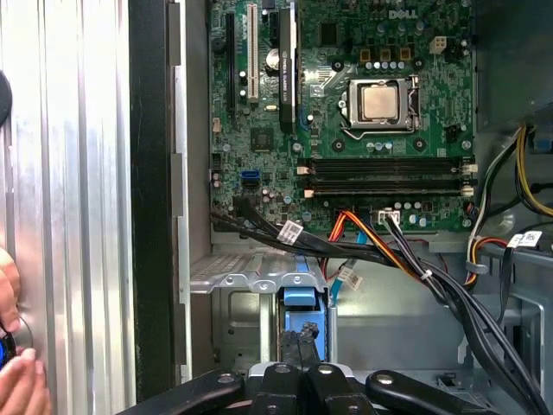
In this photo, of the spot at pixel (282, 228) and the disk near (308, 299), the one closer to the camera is the disk near (308, 299).
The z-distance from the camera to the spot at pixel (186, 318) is 17.4cm.
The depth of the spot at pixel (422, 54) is 31.4cm.
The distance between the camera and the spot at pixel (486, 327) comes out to 24.2cm.
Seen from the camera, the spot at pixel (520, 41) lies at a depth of 26.2cm.
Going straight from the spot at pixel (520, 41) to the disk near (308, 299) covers 25.9cm.
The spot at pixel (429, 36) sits 31.3cm from the camera.
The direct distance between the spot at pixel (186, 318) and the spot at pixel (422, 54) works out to 30.4cm.
